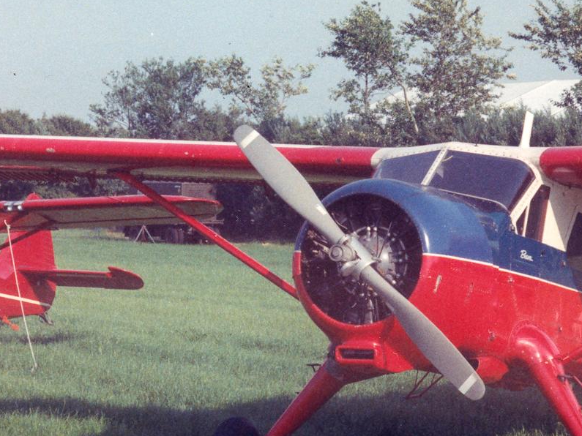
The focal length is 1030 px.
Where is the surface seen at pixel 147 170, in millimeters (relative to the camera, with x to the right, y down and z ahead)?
(-1229, -414, 8908)

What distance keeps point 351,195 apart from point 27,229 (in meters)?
8.19

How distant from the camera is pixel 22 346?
543 inches

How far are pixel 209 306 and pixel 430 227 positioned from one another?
12355 millimetres

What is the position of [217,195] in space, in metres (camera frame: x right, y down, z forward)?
(-2.78, -0.85, 39.01)

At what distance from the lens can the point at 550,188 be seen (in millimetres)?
7486

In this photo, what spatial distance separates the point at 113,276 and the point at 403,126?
2106 centimetres

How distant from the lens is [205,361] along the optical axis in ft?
40.7

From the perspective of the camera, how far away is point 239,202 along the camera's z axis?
37557mm

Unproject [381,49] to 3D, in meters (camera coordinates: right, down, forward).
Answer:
(3.17, -5.94, 35.86)

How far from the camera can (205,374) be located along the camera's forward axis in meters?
11.4

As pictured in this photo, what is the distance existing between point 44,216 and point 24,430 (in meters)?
4.25

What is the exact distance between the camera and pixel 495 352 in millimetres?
6748

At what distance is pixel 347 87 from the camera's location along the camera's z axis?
37.0 metres

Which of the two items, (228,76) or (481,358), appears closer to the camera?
(481,358)

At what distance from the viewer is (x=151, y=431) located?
8554 millimetres

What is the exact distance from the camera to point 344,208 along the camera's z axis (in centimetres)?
620

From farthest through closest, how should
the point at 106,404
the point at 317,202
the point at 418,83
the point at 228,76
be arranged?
the point at 228,76 → the point at 418,83 → the point at 106,404 → the point at 317,202

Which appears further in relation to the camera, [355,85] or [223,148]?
[355,85]

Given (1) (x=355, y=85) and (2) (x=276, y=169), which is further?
(1) (x=355, y=85)

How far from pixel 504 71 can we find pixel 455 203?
1236 inches

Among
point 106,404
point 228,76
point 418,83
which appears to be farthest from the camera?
point 228,76

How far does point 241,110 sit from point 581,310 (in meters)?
43.6
